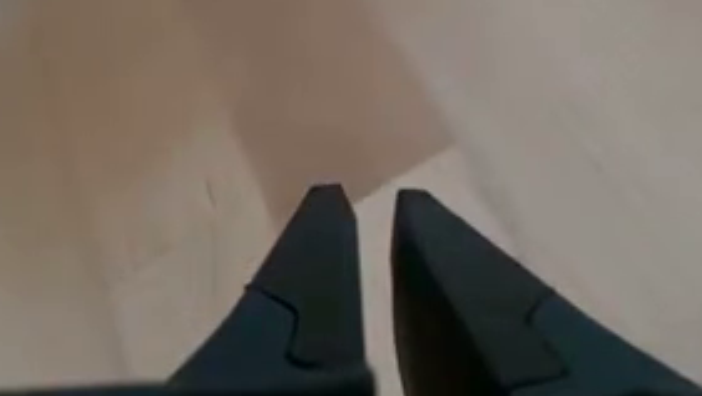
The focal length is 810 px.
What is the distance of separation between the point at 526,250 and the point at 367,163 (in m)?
0.044

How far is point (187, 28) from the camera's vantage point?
23.3 cm

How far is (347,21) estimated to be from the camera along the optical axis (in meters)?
0.215

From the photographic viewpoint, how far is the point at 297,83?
214 mm

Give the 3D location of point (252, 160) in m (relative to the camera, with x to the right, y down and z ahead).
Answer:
(-0.026, -0.010, 0.210)

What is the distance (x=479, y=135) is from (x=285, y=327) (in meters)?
0.130

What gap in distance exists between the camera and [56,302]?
21.6 cm

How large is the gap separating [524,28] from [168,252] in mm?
105

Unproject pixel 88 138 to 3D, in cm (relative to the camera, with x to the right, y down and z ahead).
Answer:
(-7.6, -1.7, 23.2)

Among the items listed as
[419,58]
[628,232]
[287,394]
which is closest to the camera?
[287,394]

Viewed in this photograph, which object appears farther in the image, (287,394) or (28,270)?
(28,270)

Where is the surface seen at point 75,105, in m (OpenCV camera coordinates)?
(-0.083, -0.027, 0.238)

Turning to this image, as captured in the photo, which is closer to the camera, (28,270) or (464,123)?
(464,123)

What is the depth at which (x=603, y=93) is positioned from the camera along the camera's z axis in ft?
0.608

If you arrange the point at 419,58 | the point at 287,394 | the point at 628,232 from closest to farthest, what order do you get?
the point at 287,394, the point at 628,232, the point at 419,58

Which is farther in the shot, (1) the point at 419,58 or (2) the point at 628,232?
(1) the point at 419,58

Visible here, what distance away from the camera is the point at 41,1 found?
260 millimetres

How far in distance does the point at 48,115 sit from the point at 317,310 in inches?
7.59

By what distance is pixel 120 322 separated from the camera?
0.681 ft

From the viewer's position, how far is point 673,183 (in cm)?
17.4

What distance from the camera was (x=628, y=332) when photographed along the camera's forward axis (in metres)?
0.166

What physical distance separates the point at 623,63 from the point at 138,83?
132 millimetres

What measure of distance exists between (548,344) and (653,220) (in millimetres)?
113
